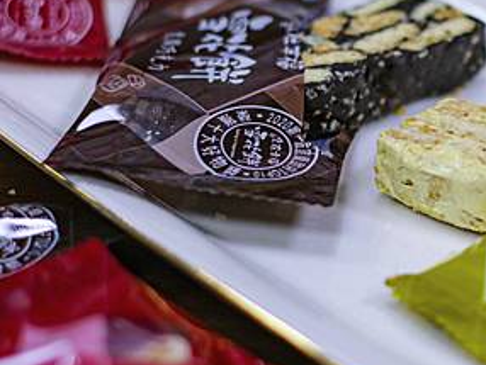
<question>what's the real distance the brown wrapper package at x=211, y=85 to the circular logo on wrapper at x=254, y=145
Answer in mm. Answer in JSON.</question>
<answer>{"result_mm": 24}</answer>
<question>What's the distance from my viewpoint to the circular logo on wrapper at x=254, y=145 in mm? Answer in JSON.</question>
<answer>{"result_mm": 416}</answer>
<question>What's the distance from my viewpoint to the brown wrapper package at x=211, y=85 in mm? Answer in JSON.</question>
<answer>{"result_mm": 432}</answer>
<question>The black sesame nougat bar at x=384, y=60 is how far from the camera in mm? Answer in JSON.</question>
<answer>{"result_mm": 444}</answer>
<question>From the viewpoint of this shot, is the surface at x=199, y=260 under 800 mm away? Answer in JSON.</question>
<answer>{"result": true}</answer>
